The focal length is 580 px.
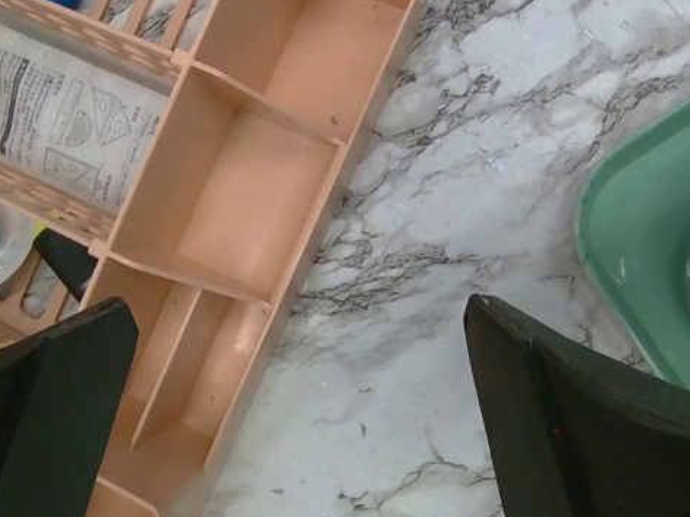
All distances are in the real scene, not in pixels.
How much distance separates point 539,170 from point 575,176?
17 millimetres

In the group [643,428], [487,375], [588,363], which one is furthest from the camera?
[487,375]

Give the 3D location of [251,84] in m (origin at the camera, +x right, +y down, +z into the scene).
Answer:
(-0.046, -0.086, 0.279)

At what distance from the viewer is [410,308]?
29.1cm

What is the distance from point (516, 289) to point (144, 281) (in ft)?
0.581

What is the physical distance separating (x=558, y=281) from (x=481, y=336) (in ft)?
0.525

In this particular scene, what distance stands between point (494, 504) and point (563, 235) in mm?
136

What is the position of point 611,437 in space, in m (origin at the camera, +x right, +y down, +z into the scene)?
(0.036, 0.024, 0.078)

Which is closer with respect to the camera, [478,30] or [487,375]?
[487,375]

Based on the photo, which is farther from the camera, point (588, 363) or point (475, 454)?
point (475, 454)

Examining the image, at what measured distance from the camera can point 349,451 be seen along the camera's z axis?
29.5cm

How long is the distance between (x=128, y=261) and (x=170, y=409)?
93mm

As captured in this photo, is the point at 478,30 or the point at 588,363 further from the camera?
the point at 478,30

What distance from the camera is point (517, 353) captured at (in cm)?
11.3

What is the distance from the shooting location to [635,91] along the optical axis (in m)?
0.279

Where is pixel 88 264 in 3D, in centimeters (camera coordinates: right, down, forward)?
(-13.2, 0.3, 28.9)

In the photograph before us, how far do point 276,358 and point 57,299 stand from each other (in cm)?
12.6

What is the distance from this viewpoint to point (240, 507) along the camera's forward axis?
0.989 feet

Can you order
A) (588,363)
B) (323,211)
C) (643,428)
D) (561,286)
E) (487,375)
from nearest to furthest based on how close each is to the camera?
(643,428) → (588,363) → (487,375) → (323,211) → (561,286)

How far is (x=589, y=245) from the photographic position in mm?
273

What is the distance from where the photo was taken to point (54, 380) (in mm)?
105

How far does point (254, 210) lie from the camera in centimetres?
27.8

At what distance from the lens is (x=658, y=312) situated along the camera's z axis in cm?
27.3
